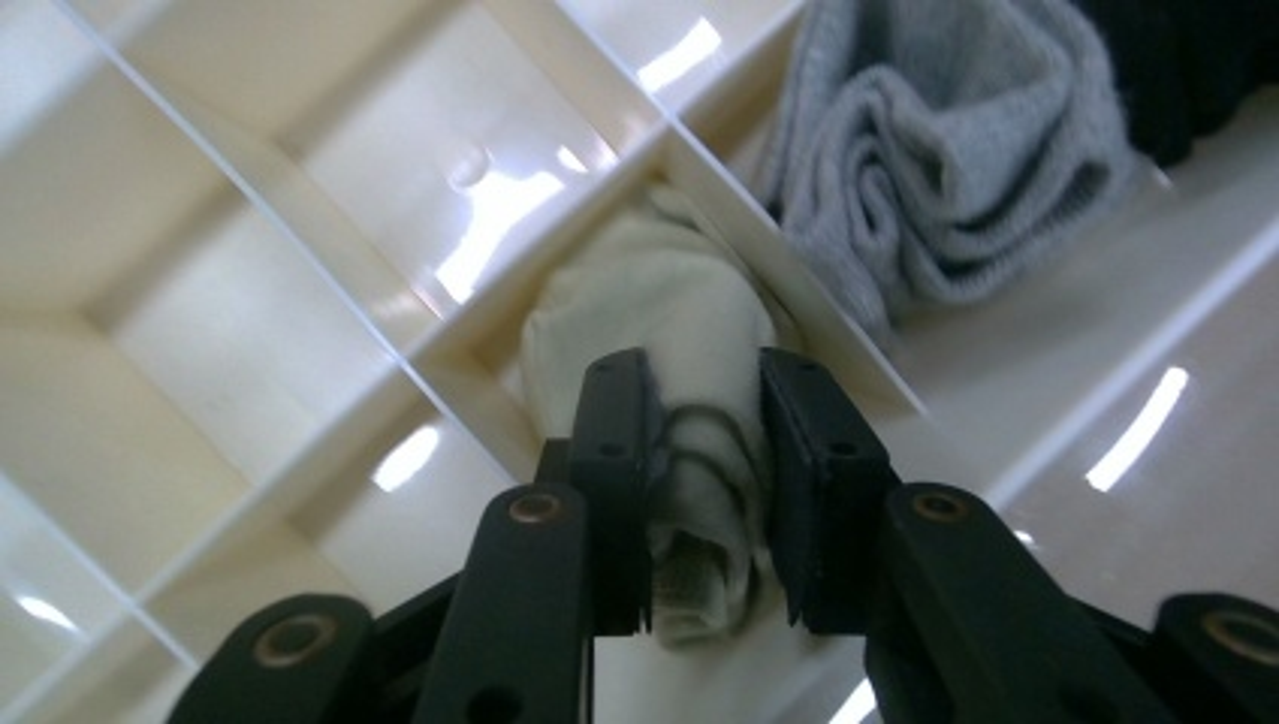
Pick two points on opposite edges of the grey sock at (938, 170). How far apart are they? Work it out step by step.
Actual size: about 5.0 cm
Opposite edges: (761, 170), (1129, 170)
Size in pixels = 1129 - 761 = 368 px
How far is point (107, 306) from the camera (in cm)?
14.3
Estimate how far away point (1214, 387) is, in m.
0.163
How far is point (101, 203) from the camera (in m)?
0.121
